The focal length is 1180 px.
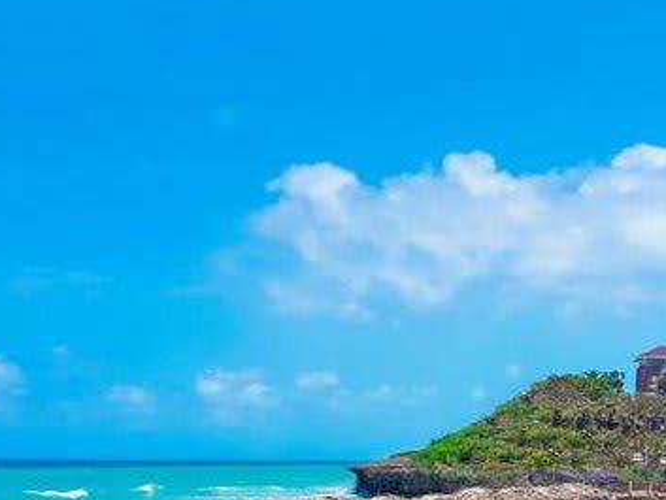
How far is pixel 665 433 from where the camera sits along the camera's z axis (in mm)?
78146

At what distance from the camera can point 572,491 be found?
29730 mm

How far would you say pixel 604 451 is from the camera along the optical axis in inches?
3011

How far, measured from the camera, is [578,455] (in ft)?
248

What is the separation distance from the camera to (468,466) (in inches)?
3013
